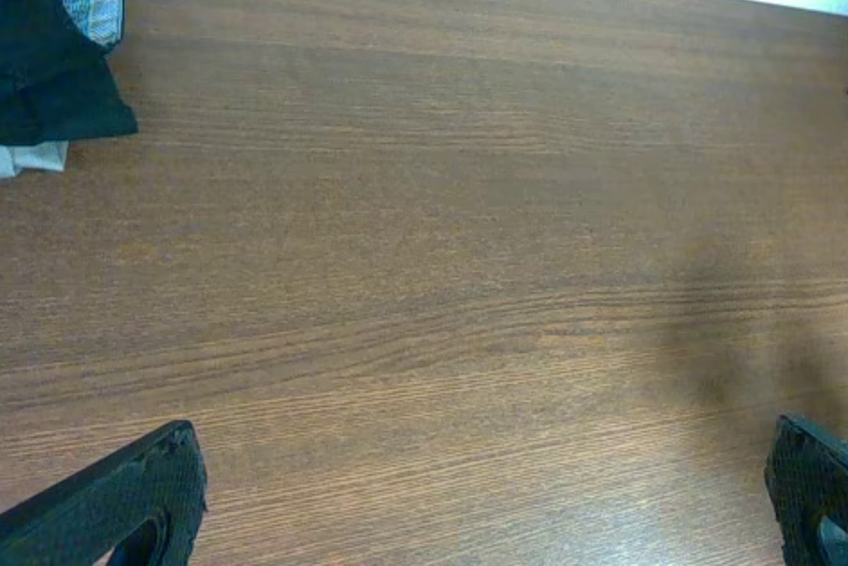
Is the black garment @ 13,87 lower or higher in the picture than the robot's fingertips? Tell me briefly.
In the picture, the black garment @ 13,87 appears higher than the robot's fingertips.

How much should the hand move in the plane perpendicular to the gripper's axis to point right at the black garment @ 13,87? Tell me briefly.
You'd go 26.1 centimeters left and 0.9 centimeters up.

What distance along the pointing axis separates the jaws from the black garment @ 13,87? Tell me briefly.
25.1 centimeters or so.

